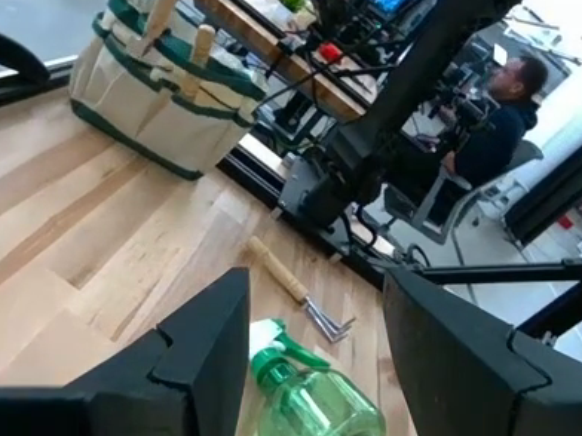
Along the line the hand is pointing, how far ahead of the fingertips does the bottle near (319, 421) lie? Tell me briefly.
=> 16.9 cm.
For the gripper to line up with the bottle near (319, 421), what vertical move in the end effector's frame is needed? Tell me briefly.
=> Roughly 19.9 cm down.
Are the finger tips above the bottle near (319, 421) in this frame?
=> Yes.
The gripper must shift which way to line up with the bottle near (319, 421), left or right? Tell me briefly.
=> Right, judging by the image.
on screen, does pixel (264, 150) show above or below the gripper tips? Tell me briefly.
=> In the frame, pixel (264, 150) is above the gripper tips.
